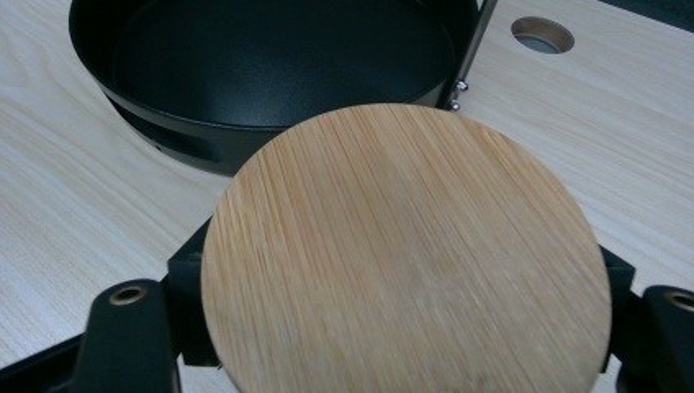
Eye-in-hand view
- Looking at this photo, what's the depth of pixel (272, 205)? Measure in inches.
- That's 2.9 in.
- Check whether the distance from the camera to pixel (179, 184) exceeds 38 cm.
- no
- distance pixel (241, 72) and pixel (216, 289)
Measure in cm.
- Somewhere around 20.7 cm.
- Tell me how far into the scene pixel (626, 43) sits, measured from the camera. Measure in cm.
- It's about 28.4 cm away.
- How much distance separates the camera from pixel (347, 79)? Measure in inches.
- It's 9.4 in away.
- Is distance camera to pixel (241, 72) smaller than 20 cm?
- no
